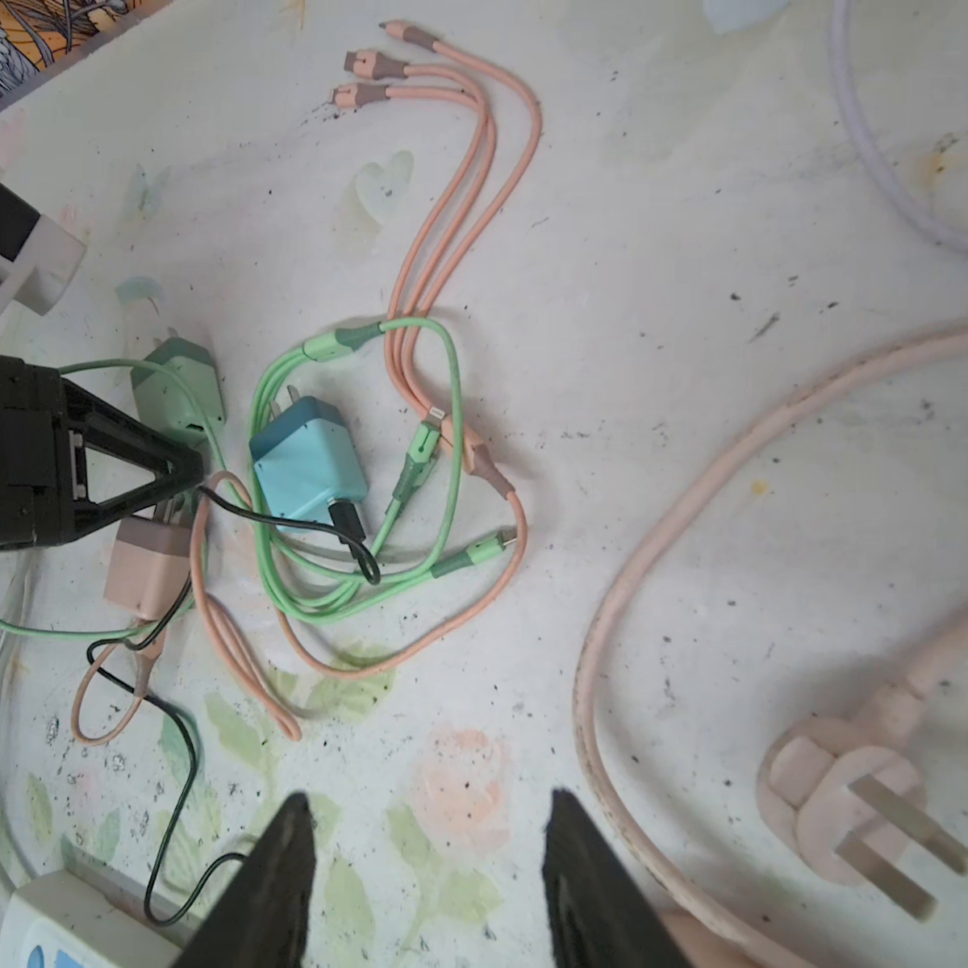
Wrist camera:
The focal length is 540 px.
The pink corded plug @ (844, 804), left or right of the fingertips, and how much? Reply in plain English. 10.7 cm to the right or so.
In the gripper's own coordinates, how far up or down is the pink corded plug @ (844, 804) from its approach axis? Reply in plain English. The gripper should go 3.5 cm down.
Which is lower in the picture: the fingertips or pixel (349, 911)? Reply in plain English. Pixel (349, 911) is lower in the picture.
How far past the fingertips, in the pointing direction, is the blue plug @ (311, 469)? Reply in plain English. 15.2 cm more.
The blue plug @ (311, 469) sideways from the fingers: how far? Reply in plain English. 4.7 cm to the left, more or less.
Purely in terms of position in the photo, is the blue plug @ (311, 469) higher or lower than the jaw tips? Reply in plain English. The blue plug @ (311, 469) is higher in the photo.
